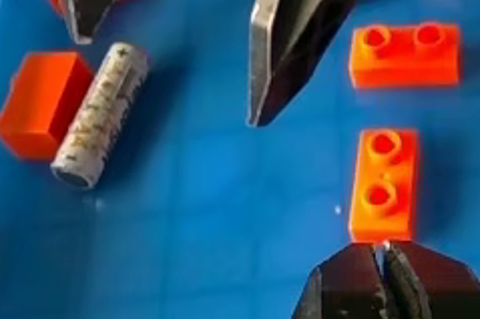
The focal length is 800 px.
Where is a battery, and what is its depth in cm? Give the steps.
Position in the image: (121, 73)
Opposite edges: (69, 184), (132, 47)
Span in pixels = sqrt((132 - 69)^2 + (184 - 47)^2) = 151 px
True span ≈ 4.7 cm
Depth = focal length * true span / span in pixels = 800 * 4.7 / 151 = 24.9 cm
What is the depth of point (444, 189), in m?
0.208
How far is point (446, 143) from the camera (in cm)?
21.4
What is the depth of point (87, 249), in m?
0.227
